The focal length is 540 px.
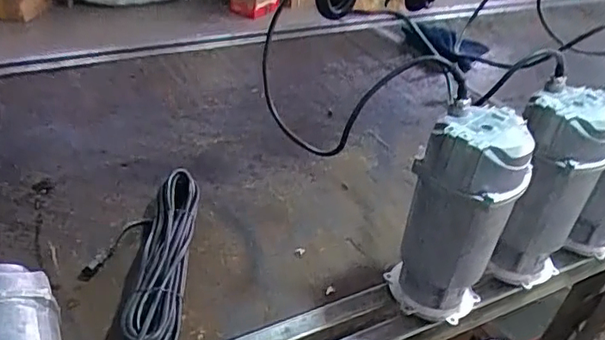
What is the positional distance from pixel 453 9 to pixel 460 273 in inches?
52.24

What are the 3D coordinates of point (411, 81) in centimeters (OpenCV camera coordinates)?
(27.6, -22.4, 139.0)

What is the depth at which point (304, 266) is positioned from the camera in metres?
0.87

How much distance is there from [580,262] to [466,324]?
0.846ft

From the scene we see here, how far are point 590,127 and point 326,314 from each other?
0.43 meters

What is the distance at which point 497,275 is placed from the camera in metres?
0.86

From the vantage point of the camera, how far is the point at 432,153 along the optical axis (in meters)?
0.69

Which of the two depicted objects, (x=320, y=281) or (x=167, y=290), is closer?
(x=167, y=290)

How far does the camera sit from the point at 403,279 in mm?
832

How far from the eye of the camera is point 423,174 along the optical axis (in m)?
0.70

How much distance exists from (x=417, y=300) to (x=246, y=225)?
1.070 feet

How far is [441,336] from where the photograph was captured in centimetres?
81.2

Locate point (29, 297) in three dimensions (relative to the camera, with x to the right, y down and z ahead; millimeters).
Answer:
(-321, 150, 614)

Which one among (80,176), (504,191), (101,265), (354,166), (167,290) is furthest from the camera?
(354,166)

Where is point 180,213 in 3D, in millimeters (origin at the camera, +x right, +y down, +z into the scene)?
(-201, 71, 875)

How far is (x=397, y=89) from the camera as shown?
1340mm

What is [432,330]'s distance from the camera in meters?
0.80

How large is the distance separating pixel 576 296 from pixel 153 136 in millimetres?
1040

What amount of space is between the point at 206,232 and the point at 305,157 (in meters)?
0.30

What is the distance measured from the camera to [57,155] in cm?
112.8

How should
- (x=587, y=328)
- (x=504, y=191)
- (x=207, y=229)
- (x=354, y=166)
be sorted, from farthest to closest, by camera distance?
(x=587, y=328) > (x=354, y=166) > (x=207, y=229) > (x=504, y=191)

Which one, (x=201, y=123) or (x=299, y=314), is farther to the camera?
(x=201, y=123)

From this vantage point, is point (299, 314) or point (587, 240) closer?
point (299, 314)
